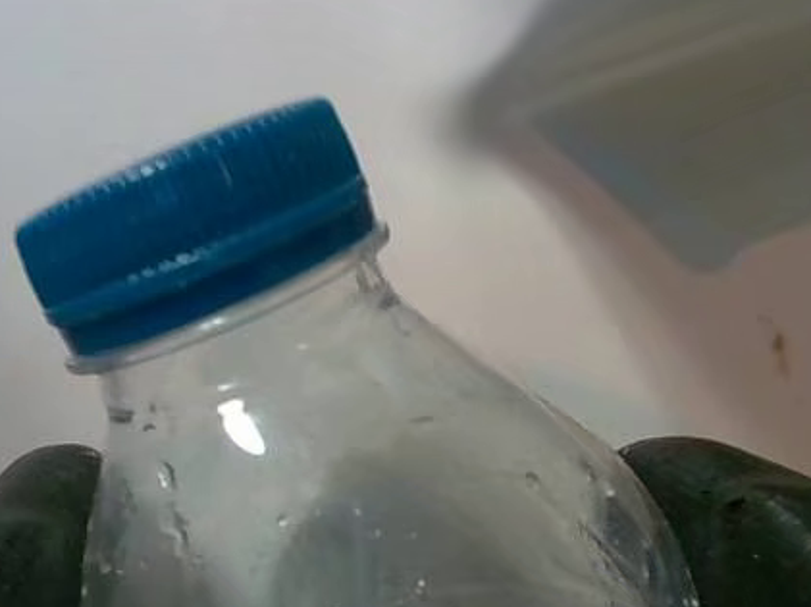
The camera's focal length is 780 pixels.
[INFO] camera range to the blue cap near x=197, y=205 (centimeters): 6
[INFO] true length of the blue cap near x=197, y=205 (centimeters): 3
